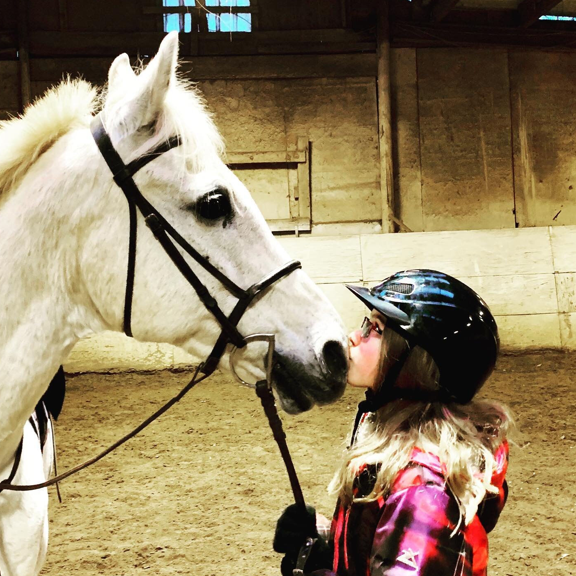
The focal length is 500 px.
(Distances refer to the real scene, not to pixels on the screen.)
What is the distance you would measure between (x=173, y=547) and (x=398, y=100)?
5.97 m

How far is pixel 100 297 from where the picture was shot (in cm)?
112

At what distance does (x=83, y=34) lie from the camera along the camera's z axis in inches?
252

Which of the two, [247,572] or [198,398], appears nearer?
[247,572]

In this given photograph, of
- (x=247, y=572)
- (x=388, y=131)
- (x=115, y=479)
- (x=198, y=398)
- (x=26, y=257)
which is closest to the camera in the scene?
(x=26, y=257)

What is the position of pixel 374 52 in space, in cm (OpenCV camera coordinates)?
(114, -312, 671)

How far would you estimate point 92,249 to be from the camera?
1108mm

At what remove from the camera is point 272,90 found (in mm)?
6546

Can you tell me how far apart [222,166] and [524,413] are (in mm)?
3710

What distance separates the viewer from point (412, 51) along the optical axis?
22.2 feet

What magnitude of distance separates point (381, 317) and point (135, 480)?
273 centimetres

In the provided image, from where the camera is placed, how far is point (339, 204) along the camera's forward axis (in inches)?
262

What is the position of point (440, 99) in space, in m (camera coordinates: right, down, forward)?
(2.03, -2.50, 6.73)

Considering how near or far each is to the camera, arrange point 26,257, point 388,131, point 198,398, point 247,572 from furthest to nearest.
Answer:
point 388,131, point 198,398, point 247,572, point 26,257

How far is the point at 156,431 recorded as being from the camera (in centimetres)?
396

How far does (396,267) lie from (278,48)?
11.2 ft

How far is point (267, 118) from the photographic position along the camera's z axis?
6548 mm

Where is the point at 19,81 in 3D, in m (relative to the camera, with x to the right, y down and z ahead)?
(-3.39, -2.60, 6.39)

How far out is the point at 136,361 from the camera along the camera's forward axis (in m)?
4.98

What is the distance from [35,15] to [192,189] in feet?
22.8

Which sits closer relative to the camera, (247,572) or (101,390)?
(247,572)

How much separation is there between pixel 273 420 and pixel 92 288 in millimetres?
494

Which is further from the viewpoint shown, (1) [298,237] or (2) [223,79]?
(2) [223,79]
